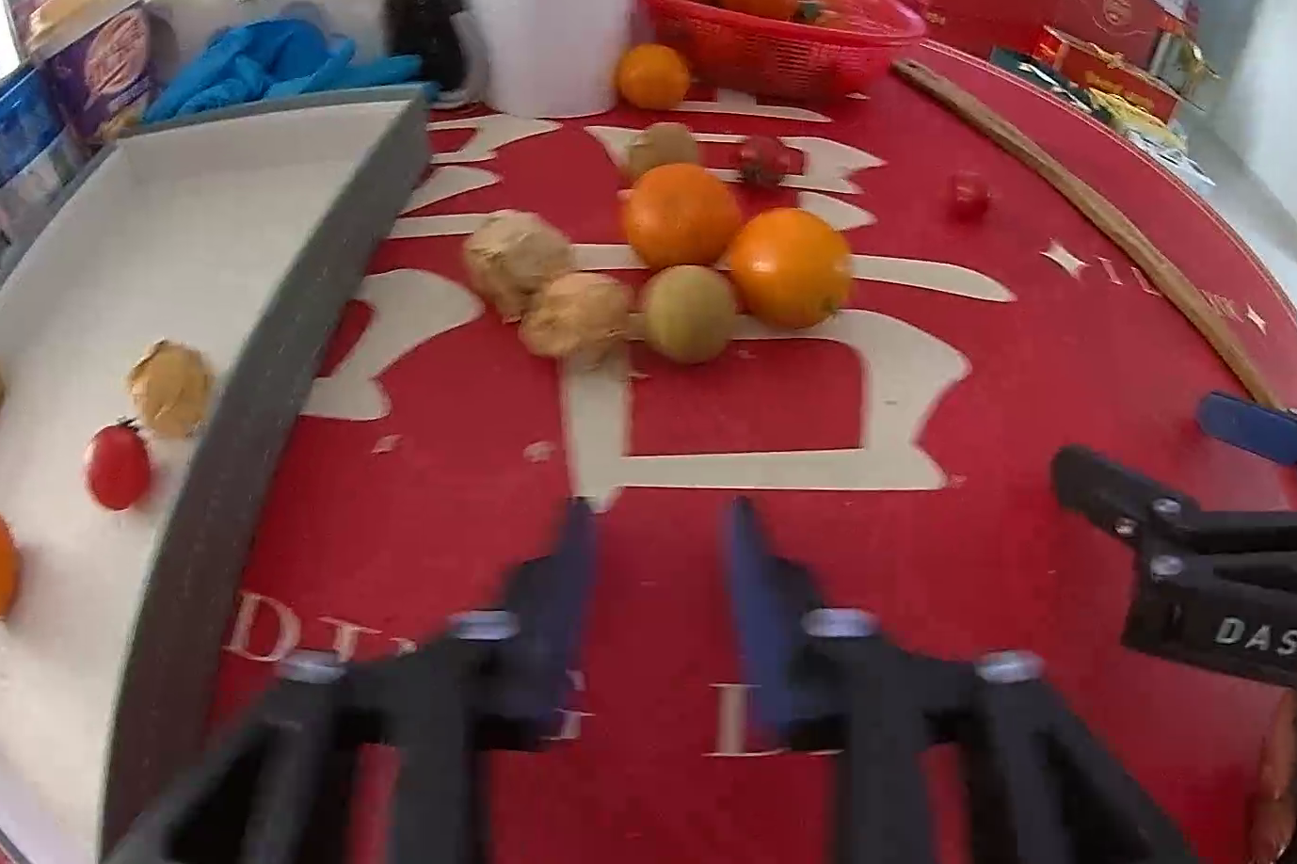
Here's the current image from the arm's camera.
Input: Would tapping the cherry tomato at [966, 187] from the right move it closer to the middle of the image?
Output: yes
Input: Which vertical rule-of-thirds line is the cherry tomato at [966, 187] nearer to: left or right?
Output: right
